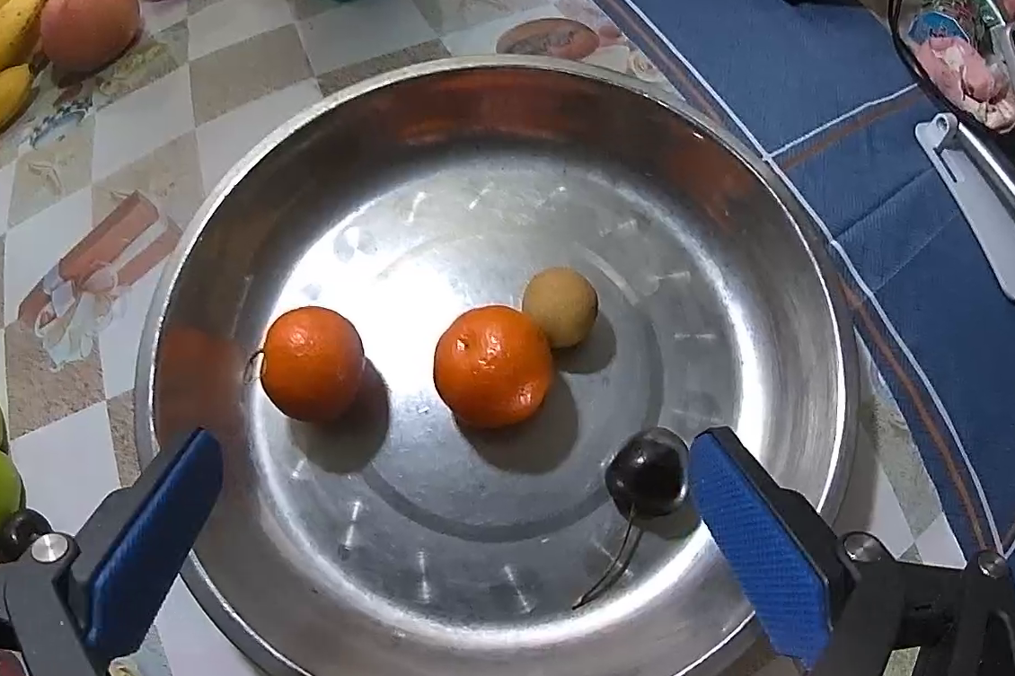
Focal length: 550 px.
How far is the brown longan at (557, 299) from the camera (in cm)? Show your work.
Physical span: about 2.7 cm
Edge pixels: (536, 273), (588, 336)
Apparent span = sqrt((588 - 536)^2 + (336 - 273)^2) = 82 px
Distance = focal length * physical span / apparent span = 550 * 2.7 / 82 = 18.1 cm
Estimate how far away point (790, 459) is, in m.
0.145
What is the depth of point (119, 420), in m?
0.190
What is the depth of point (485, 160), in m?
0.224
